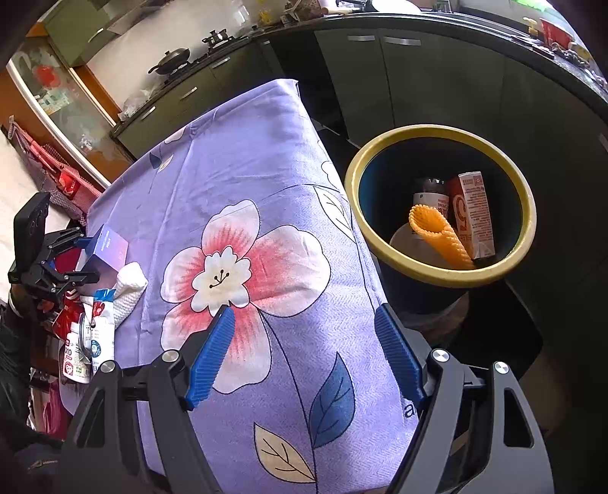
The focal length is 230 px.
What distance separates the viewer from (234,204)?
0.754ft

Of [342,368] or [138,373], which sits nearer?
[138,373]

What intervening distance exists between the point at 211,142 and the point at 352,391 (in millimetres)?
385

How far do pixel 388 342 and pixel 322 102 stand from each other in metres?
1.375

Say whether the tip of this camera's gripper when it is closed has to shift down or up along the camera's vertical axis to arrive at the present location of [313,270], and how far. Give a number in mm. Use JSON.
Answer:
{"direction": "up", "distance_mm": 23}

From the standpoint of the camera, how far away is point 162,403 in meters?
0.050

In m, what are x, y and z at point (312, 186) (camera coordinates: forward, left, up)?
(0.209, -0.010, 0.059)

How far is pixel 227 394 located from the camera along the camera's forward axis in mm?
137

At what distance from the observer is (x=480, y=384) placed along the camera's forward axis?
0.171 feet

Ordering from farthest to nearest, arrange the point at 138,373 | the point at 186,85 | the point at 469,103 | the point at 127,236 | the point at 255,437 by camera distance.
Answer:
the point at 186,85 > the point at 469,103 > the point at 127,236 > the point at 255,437 > the point at 138,373

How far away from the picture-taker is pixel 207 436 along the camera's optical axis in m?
0.122

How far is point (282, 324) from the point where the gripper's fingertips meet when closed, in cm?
2.9

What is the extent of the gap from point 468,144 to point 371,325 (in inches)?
10.83

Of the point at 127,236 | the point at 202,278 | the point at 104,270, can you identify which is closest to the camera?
the point at 202,278

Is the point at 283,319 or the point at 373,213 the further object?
the point at 373,213

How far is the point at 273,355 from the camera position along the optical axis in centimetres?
14.2

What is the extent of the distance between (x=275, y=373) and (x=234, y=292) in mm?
71

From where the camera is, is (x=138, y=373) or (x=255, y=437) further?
(x=255, y=437)

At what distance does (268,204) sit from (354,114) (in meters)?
0.983

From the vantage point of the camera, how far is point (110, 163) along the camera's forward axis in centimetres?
108.1

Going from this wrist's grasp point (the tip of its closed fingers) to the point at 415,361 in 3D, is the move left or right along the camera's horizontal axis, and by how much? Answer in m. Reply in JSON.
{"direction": "right", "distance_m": 0.039}

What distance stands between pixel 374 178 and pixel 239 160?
175mm

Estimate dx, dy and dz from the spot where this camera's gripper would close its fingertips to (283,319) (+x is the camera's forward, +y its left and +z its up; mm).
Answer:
(23, 13, -9)

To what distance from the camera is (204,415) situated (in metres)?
0.132

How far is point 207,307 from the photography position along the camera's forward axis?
178 mm

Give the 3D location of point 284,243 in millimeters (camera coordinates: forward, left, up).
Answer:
(182, 14, 6)

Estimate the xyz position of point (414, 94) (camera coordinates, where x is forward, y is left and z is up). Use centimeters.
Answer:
(52.7, -33.9, 46.9)
